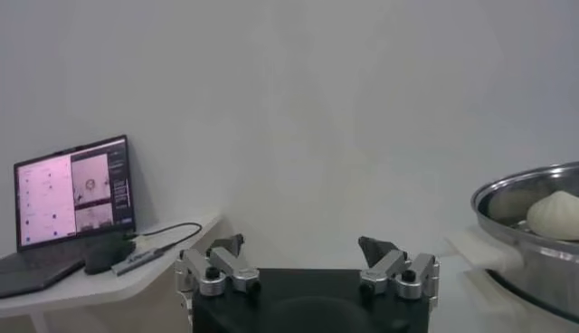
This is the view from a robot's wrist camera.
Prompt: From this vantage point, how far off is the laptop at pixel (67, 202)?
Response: 79.8 cm

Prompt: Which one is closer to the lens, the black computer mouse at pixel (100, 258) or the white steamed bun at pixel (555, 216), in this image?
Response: The white steamed bun

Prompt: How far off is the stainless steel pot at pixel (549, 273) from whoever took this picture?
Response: 27.3 cm

